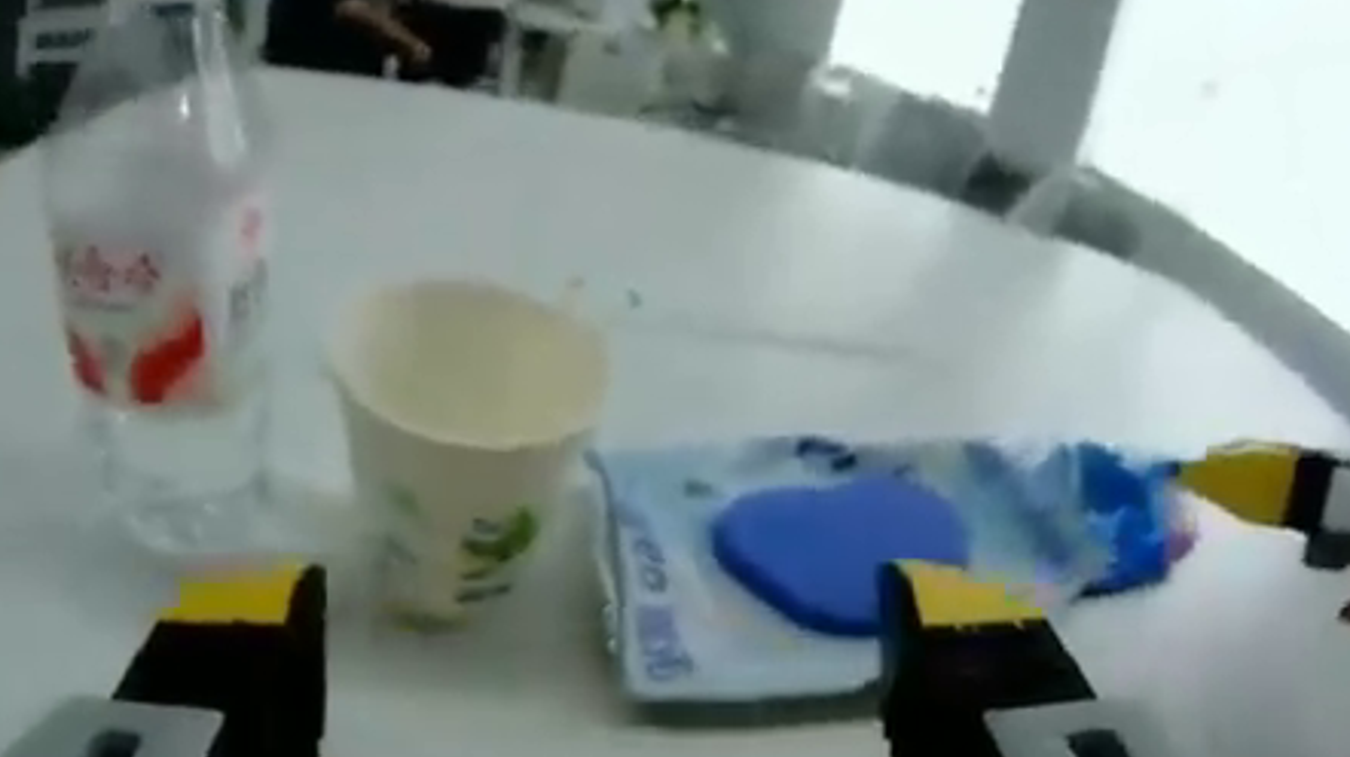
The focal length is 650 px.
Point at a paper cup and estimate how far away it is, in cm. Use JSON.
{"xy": [465, 444], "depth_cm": 12.6}
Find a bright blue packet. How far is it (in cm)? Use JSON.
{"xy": [1110, 505], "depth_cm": 24.8}
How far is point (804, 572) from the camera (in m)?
0.195
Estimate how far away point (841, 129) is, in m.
2.588
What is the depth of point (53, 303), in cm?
23.1
